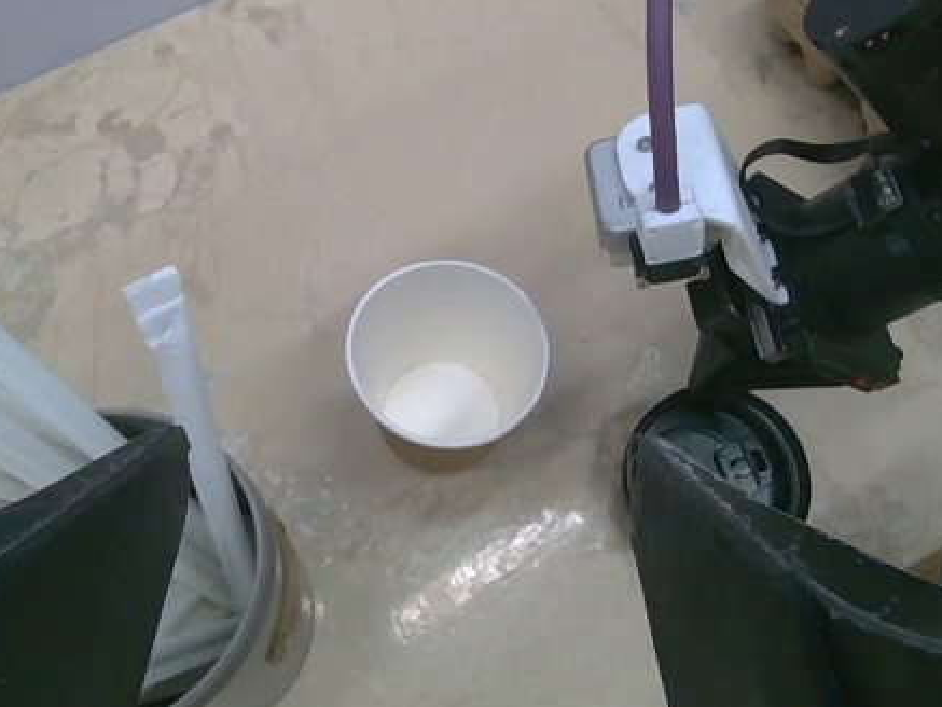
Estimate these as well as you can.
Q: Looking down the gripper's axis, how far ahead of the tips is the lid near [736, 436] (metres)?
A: 0.160 m.
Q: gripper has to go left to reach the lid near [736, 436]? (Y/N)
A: N.
